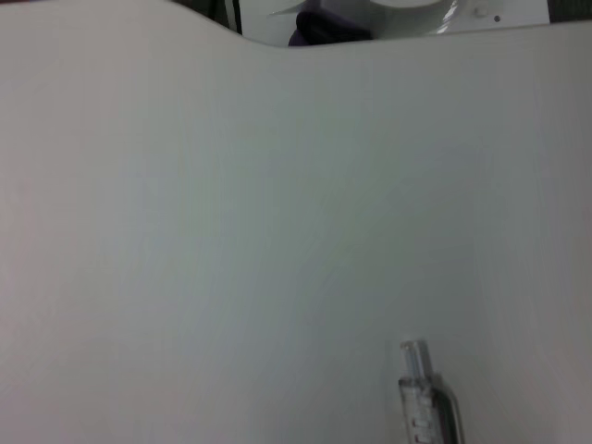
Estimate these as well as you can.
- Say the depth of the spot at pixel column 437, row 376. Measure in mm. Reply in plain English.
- Measured from the camera, the spot at pixel column 437, row 376 is 188 mm away.
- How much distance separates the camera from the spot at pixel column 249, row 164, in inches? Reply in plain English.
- Looking through the camera, the spot at pixel column 249, row 164 is about 7.6 in away.
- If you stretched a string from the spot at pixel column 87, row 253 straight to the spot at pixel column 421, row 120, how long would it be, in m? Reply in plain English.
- In the real scene, the spot at pixel column 87, row 253 and the spot at pixel column 421, row 120 are separated by 0.122 m, point to point.
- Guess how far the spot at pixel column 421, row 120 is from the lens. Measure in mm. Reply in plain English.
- The depth of the spot at pixel column 421, row 120 is 194 mm.
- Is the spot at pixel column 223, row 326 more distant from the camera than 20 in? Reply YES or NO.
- NO
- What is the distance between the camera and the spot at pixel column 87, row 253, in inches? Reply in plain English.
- Looking through the camera, the spot at pixel column 87, row 253 is about 7.5 in away.
